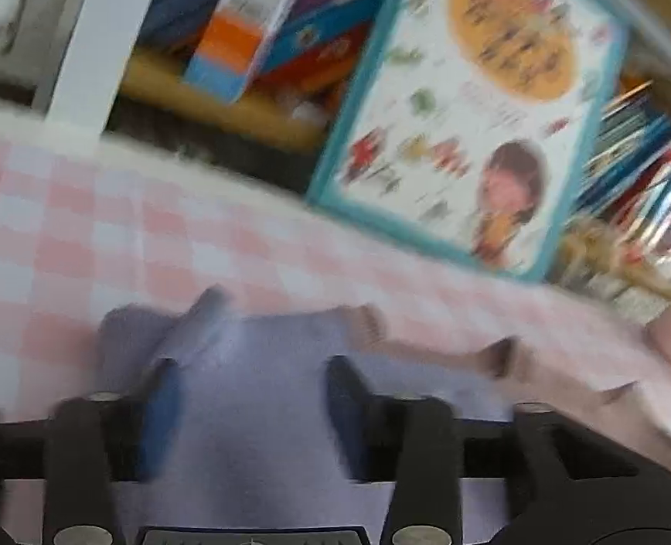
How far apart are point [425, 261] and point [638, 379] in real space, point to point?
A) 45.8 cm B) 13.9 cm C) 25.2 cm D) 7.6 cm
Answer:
C
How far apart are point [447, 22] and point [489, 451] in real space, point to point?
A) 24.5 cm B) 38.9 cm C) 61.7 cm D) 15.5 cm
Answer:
B
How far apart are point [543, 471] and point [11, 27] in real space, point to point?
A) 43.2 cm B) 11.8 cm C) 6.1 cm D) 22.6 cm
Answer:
A
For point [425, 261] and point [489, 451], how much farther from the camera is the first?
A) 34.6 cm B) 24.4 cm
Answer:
A
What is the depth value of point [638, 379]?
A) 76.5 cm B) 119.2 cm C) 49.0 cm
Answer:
C
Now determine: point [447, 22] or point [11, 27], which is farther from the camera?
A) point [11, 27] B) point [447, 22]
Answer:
B
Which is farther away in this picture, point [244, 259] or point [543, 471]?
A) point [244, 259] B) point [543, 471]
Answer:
A
